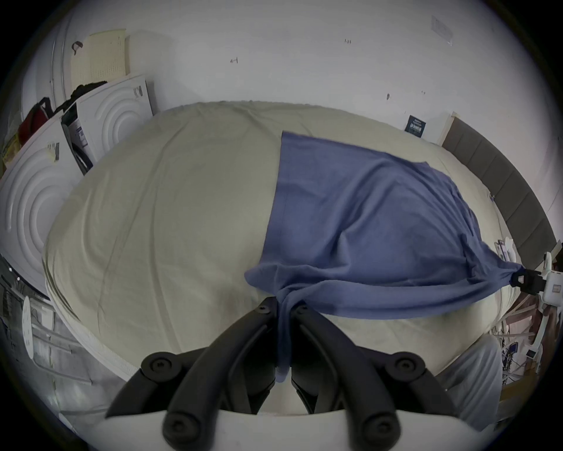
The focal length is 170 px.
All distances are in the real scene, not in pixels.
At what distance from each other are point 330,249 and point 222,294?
0.144 meters

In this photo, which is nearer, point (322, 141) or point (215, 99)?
point (322, 141)

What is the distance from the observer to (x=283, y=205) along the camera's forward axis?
26.0 centimetres

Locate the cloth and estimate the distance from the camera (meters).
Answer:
[359, 213], 0.251 meters

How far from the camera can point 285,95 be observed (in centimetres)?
81.1

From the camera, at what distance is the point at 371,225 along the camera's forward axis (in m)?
0.226

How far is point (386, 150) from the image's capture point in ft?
1.495

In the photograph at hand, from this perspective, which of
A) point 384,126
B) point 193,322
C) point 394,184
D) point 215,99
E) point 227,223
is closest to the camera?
point 193,322

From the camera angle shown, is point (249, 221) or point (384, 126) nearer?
point (249, 221)

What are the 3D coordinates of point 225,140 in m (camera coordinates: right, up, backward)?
(-0.146, 0.224, -0.386)

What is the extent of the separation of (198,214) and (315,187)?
20.2cm

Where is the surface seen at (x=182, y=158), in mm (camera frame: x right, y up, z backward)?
(-235, 160, -332)

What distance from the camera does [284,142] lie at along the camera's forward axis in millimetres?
384

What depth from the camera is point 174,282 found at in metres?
0.175

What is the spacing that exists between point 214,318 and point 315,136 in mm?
485

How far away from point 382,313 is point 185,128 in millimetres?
703

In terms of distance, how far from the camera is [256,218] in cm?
24.2

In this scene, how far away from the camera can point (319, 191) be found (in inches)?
11.08
